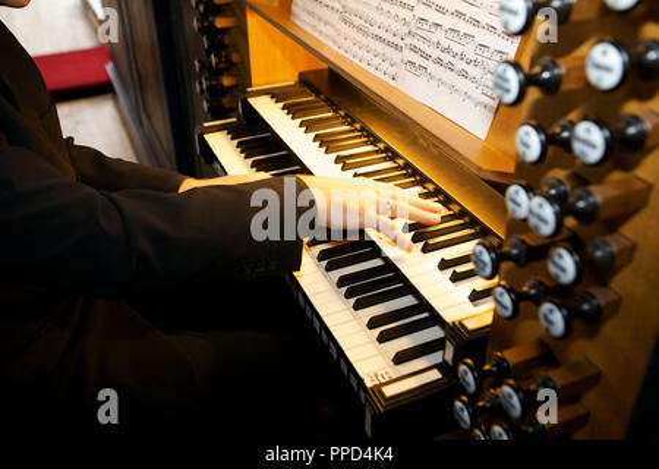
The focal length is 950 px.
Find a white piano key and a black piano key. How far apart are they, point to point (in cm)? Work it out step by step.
White piano key: at (412, 340), depth ≈ 132.5 cm
Black piano key: at (406, 329), depth ≈ 133.7 cm
Gap in the image plane ≈ 1.7 cm
Depth gap = 133.7 - 132.5 = 1.2 cm
Total distance = √(gap in the image plane² + depth gap²) = √(1.7² + 1.2²) = 2.1 cm
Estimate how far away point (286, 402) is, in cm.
150.0
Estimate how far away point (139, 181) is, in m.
1.655
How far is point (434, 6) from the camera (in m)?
1.370
